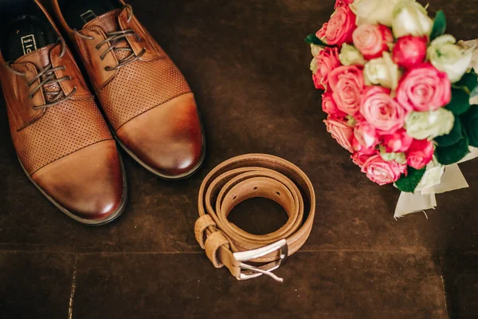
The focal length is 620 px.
Quick one: depth of the pink rose located at <424, 88>?
A) 46.1 cm
B) 95.1 cm
A
Quick one: depth of the brown leather belt located at <242, 189>?
A) 61.7 cm
B) 34.7 cm
A
Quick one: depth of the belt buckle?
A) 34.8 cm
B) 58.4 cm
C) 97.9 cm
D) 20.8 cm
B
Measure longest side of the belt buckle.
A) 5.3 cm
B) 3.4 cm
C) 8.0 cm
A
For a 3 cm opening, is the pink rose located at <424, 88> narrow enough?
A) Yes
B) No
B
Can you measure the brown leather belt located at <242, 189> to the pink rose located at <424, 88>?
A) 6.5 cm
B) 22.3 cm
C) 12.0 cm
D) 3.5 cm
B
